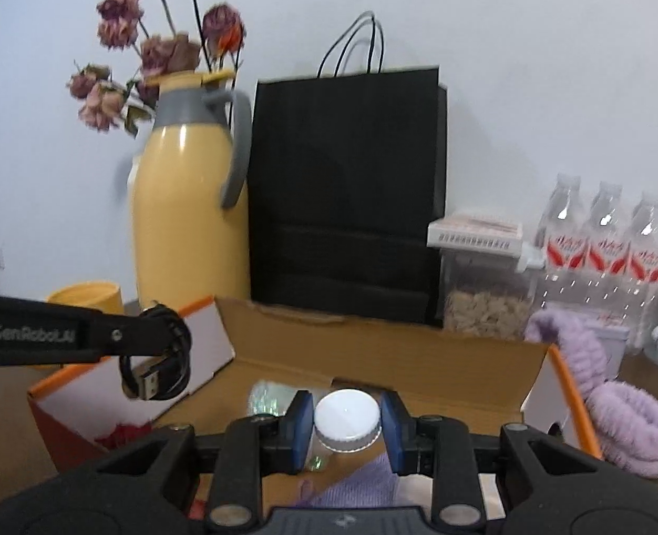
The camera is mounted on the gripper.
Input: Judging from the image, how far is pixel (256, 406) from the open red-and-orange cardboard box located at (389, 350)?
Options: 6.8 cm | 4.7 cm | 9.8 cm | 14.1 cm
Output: 14.1 cm
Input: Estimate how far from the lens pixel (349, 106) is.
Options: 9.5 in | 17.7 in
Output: 17.7 in
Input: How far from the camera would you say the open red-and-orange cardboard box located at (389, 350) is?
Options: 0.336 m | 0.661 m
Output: 0.336 m
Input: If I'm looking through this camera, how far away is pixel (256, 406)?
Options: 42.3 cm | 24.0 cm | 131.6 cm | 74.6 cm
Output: 24.0 cm
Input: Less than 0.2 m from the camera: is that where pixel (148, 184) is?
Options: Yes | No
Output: No
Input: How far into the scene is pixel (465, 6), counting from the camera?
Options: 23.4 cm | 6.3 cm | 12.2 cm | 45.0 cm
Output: 45.0 cm
